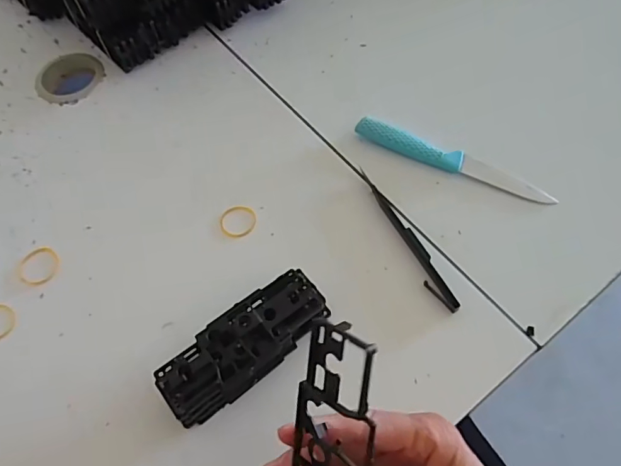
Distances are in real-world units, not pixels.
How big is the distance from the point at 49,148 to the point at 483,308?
1.377 ft

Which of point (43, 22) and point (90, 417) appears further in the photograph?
point (43, 22)

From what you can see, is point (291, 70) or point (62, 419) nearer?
point (62, 419)

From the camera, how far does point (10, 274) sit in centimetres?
40.9

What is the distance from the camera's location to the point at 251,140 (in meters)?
0.47

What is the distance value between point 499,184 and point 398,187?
0.09 m

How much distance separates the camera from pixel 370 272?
39.5 cm

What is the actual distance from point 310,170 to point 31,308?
0.26 m

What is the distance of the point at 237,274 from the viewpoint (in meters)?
0.40

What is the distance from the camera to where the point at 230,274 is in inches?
15.90

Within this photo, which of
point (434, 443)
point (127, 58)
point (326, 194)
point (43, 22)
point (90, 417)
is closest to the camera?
point (434, 443)

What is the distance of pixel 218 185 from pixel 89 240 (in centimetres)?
11.9

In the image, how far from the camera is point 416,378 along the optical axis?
35.6 centimetres

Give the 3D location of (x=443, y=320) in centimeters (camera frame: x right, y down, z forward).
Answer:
(10.1, 6.7, 37.3)

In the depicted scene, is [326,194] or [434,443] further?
[326,194]

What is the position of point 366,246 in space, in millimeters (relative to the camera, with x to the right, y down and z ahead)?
(47, 11, 409)

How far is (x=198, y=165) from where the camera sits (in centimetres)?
45.4

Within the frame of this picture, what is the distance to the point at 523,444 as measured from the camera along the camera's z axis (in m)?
1.09

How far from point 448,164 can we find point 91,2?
36.2 centimetres

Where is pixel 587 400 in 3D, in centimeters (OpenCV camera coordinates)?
(62.8, 37.9, 111.3)

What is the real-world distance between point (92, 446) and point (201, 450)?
0.255ft

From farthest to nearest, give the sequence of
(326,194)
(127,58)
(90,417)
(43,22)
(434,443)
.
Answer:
(43,22), (127,58), (326,194), (90,417), (434,443)

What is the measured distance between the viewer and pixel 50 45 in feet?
1.80
